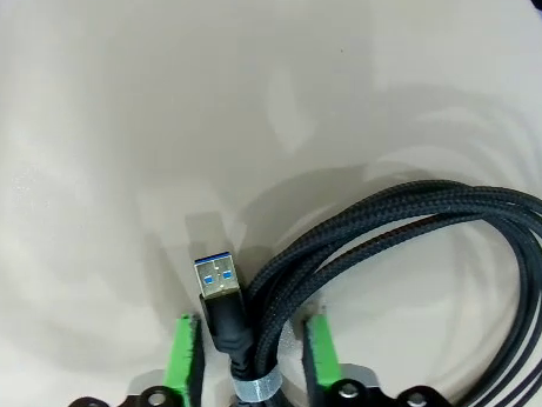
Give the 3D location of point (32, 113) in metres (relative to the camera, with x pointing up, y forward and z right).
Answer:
(0.028, 0.111, -0.070)

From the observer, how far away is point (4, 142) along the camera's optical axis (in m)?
0.112

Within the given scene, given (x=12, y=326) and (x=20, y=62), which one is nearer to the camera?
(x=20, y=62)

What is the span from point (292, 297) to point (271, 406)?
0.050 metres

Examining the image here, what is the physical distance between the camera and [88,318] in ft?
0.452

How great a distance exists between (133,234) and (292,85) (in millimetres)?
67

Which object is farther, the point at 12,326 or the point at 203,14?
the point at 12,326

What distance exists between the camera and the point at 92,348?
143 mm

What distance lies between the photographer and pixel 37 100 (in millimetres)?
110

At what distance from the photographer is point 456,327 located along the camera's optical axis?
165mm

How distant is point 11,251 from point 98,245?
0.032 m

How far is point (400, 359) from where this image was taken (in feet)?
0.546

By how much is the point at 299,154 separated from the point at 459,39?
0.065 m

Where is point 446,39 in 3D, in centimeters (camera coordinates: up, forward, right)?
(5.3, 12.1, 5.6)

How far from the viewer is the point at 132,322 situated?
141 mm

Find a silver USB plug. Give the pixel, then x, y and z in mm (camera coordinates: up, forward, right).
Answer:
[216,277], at (-23, 129, -17)

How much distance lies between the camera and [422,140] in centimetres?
13.2

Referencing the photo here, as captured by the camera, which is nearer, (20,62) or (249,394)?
(20,62)
